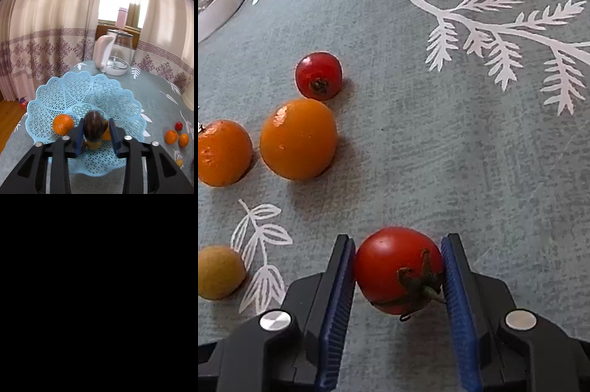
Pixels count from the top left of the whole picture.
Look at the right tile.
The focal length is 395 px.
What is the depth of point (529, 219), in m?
0.131
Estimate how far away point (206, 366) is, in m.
0.065
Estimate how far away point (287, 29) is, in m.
0.323
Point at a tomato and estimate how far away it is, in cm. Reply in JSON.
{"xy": [395, 268], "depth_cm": 10.8}
